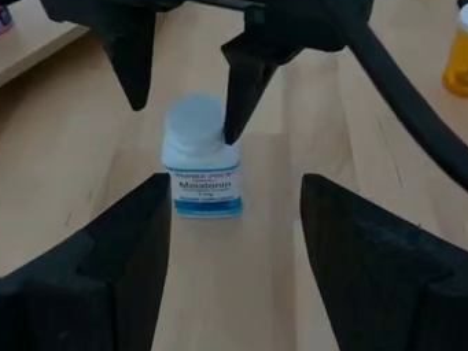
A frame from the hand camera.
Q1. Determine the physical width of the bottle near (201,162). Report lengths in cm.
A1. 4.6 cm.

